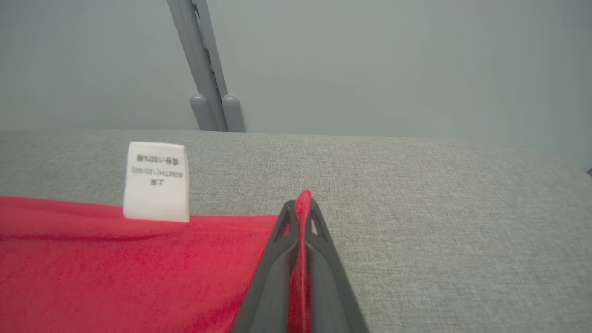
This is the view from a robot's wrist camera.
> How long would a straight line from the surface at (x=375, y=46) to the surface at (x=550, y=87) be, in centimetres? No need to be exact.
Best guess: 34 centimetres.
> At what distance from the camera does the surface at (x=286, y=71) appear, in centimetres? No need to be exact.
It's roughly 43 centimetres from the lens.
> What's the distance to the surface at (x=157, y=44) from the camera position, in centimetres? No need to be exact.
Close to 41 centimetres.
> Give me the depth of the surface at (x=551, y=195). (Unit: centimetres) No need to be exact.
It's 17 centimetres away.
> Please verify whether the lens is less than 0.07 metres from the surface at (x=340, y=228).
nope
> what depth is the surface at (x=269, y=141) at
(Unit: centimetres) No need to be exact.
Its depth is about 21 centimetres.
